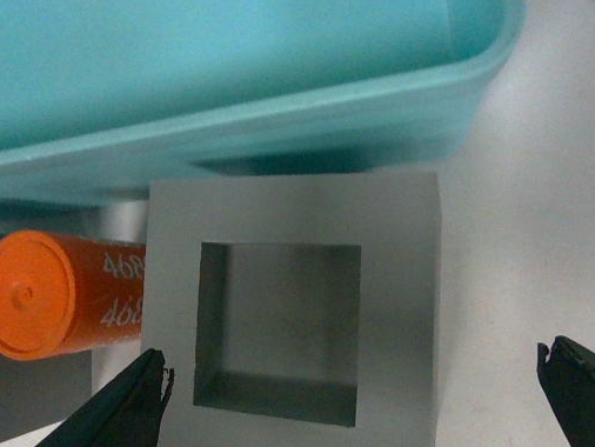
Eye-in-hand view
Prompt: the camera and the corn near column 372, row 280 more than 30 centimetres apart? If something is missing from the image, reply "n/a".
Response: n/a

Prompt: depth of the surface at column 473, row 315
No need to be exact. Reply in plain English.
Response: I'd say 20 centimetres.

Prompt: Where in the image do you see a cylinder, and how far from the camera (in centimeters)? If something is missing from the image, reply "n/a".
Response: column 39, row 295, 16 centimetres

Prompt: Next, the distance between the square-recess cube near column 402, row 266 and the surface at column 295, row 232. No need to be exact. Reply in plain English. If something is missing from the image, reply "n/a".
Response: The distance is about 3 centimetres.

